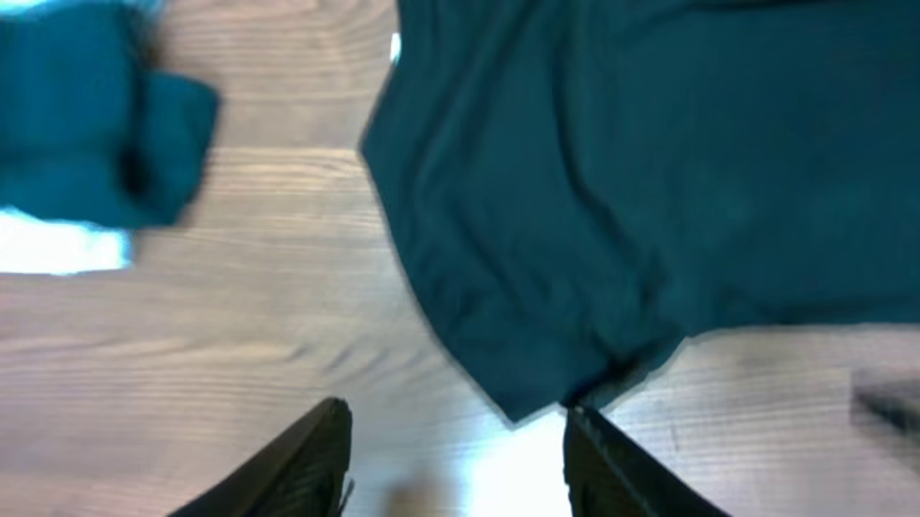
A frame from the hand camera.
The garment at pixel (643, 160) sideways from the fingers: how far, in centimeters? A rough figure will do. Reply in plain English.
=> The side offset from the fingertips to the garment at pixel (643, 160) works out to 14 cm right.
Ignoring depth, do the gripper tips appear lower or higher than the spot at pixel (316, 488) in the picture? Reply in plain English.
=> In the picture, the gripper tips appear higher than the spot at pixel (316, 488).
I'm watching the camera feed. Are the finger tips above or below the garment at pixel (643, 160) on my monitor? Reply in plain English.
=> The finger tips appear below the garment at pixel (643, 160) in the camera image.
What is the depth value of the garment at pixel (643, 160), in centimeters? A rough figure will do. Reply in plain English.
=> The garment at pixel (643, 160) lies at roughly 36 cm from the camera.
